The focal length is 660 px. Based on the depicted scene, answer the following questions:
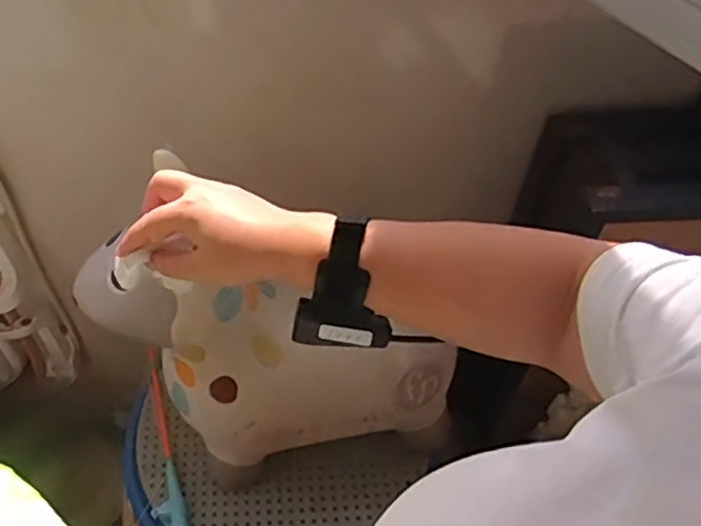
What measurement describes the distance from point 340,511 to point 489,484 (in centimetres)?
77.2

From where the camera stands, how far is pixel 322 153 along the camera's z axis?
1059 mm

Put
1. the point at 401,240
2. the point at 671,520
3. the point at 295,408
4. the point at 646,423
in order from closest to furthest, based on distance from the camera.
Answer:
the point at 671,520, the point at 646,423, the point at 401,240, the point at 295,408

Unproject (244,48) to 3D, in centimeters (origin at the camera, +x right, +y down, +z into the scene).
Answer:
(-15.6, -31.5, 94.2)

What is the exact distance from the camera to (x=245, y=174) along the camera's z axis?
1117mm

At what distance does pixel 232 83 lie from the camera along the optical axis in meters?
0.999

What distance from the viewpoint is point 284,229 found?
1.496 feet

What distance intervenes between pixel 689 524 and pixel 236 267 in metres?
0.307

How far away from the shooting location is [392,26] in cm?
84.5

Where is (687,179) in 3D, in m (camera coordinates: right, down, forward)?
(0.371, -0.096, 0.798)

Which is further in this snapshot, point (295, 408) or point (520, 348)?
point (295, 408)

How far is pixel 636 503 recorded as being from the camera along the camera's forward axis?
0.245 meters

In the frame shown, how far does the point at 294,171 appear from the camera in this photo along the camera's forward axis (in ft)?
3.585

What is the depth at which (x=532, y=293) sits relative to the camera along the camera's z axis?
42.1 centimetres

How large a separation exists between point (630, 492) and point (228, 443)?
0.741 meters

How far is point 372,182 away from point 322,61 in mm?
235

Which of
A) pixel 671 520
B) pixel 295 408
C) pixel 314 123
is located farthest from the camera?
pixel 314 123

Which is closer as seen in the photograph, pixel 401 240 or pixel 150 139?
pixel 401 240

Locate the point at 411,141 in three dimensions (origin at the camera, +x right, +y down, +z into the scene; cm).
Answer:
(8.8, -18.5, 101.5)

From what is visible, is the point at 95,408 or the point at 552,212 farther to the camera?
the point at 95,408

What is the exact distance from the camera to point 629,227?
79.7 cm

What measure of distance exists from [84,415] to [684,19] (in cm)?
131.9

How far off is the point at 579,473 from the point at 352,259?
212mm
